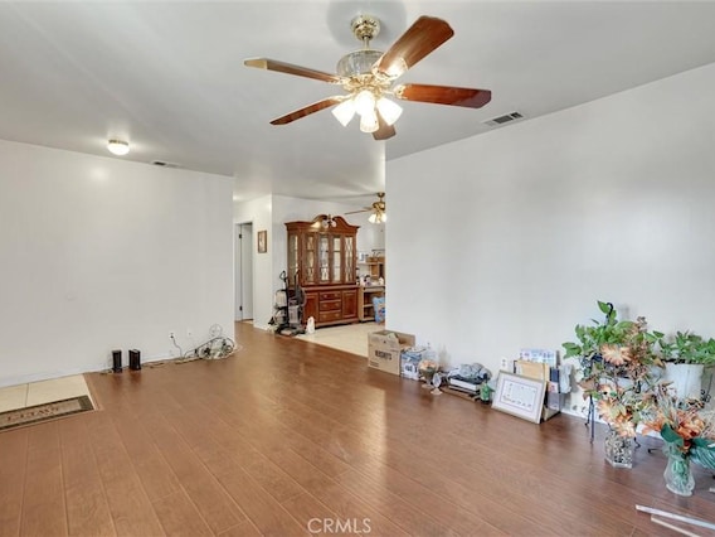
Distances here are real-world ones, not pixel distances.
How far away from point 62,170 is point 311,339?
425 cm

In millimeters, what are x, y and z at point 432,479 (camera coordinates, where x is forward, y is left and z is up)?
(2371, -477, -1341)

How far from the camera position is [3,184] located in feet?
13.7

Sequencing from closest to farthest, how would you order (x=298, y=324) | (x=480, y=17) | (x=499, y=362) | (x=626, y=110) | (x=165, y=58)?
(x=480, y=17) → (x=165, y=58) → (x=626, y=110) → (x=499, y=362) → (x=298, y=324)

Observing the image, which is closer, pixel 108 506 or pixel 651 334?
pixel 108 506

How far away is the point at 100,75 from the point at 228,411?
9.49 feet

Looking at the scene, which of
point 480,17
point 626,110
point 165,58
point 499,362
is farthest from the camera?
point 499,362

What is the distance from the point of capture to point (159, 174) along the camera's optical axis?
5.26 metres

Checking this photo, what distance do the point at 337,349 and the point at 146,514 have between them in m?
3.93

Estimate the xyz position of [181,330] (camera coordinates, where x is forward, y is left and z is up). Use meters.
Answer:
(5.49, 2.57, -0.91)

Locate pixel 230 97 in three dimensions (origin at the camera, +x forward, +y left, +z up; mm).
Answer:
(3063, 1033, 1394)

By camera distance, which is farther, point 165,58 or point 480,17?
point 165,58

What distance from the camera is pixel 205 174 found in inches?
224

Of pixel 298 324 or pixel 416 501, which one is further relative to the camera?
pixel 298 324

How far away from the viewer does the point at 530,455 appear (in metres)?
2.67

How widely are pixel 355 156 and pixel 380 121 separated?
7.26 feet

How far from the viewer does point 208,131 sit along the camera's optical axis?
3.85 m

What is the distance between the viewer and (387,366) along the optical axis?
15.4 ft

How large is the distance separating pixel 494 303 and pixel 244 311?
256 inches

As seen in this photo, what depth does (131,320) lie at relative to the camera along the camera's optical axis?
5049 millimetres

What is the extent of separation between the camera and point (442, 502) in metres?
2.15

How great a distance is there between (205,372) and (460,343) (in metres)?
3.16

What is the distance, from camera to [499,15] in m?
2.08
